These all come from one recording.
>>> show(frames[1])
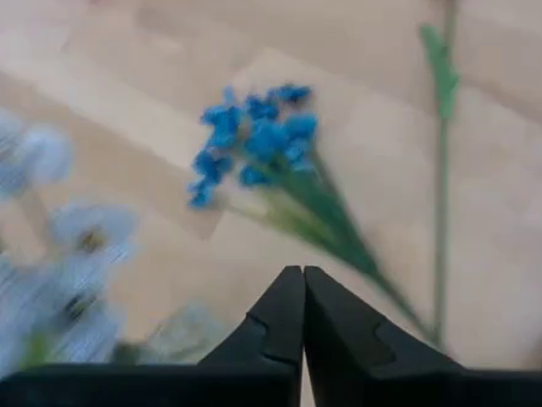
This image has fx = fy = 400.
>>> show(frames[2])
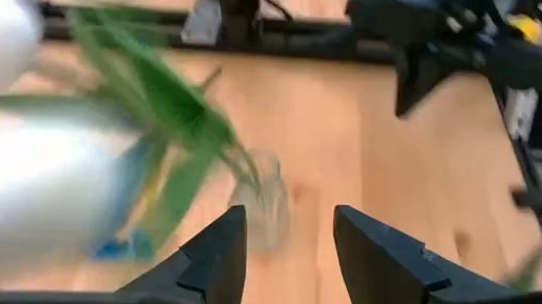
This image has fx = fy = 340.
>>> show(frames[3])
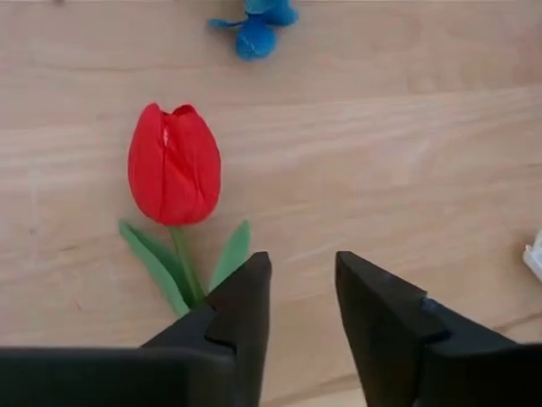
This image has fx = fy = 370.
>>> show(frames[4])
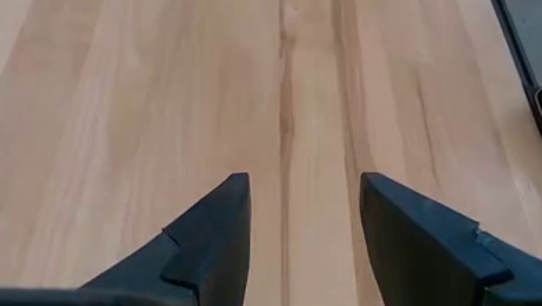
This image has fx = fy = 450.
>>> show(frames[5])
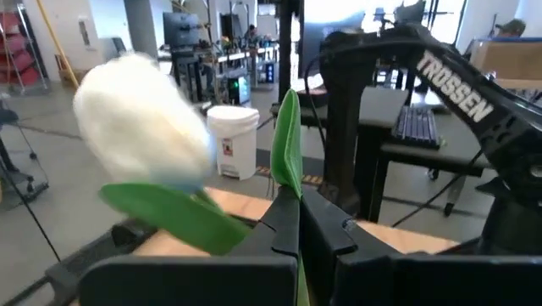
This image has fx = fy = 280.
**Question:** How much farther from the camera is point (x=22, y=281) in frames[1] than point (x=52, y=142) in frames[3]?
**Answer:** 0.259 meters

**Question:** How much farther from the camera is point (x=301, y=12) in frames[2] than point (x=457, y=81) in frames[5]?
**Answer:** 0.230 meters

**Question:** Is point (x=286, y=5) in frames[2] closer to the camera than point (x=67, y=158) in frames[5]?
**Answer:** yes

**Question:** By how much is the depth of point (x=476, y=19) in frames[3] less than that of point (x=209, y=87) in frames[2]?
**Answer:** 0.258 meters

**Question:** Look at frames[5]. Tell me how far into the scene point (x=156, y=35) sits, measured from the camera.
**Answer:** 5.387 meters

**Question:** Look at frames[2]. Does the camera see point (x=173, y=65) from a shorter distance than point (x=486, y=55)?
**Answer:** no

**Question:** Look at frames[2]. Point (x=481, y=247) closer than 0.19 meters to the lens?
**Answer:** no

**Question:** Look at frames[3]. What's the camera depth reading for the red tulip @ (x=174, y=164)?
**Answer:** 0.132 meters

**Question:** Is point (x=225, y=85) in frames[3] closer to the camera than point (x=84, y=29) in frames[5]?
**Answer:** yes

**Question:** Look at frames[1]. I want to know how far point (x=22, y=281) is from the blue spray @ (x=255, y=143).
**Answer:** 0.290 meters

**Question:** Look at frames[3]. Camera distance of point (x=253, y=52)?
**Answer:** 0.159 meters

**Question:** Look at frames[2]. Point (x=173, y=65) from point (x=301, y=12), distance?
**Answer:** 0.202 meters

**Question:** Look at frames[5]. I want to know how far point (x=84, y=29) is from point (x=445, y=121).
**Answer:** 6.592 meters

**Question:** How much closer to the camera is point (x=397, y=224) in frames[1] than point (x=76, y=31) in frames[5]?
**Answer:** 5.004 meters

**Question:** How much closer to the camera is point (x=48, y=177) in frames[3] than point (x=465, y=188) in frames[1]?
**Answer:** 0.182 meters

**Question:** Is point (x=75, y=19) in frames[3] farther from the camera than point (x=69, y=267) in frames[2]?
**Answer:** no

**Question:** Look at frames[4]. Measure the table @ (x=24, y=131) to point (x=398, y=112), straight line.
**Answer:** 0.267 meters

